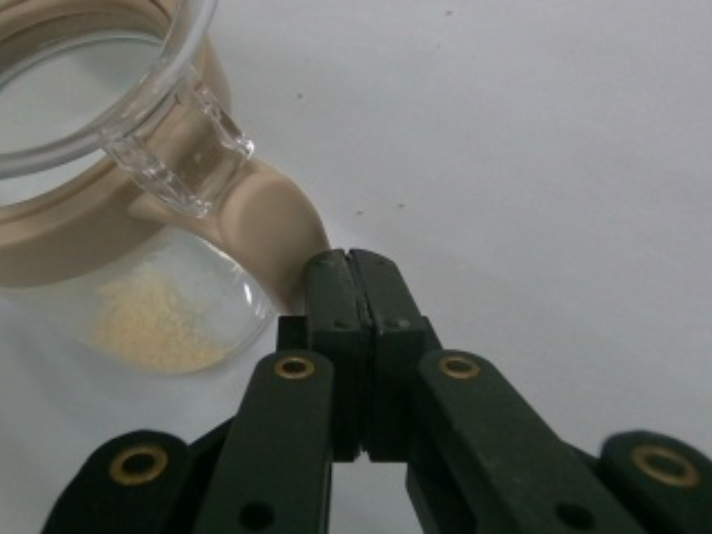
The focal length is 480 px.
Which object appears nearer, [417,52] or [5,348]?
[5,348]

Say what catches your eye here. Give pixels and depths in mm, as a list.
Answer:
- beige collar (47,239): 84 mm

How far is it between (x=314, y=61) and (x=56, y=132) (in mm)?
133

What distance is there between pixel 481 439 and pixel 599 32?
212 mm

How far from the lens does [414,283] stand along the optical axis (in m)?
0.169

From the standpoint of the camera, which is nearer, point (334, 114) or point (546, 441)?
point (546, 441)

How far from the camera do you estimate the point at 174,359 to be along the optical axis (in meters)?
0.165

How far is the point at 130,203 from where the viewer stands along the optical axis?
0.087 m

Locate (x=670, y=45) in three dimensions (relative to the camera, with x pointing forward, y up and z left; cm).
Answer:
(20.4, 8.8, -12.4)

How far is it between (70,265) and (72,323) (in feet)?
0.338

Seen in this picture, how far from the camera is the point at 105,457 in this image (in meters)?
0.054

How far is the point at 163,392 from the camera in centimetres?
16.1

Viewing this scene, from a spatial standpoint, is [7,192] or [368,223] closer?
[368,223]

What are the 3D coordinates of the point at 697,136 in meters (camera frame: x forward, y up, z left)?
(0.183, 0.046, -0.120)

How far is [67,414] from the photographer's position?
161mm

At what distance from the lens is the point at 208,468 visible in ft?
0.197

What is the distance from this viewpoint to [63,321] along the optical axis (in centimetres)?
17.7

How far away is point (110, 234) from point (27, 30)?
71mm
